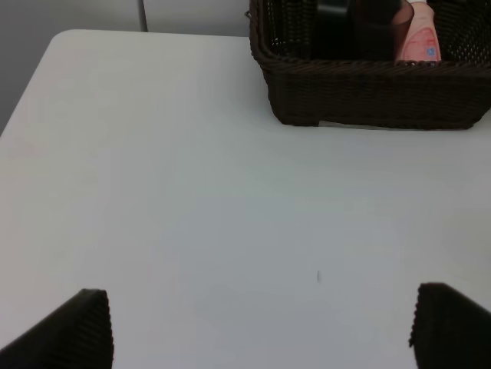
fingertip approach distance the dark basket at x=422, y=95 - 38.2 cm.
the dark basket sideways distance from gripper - 17.8 cm to the right.
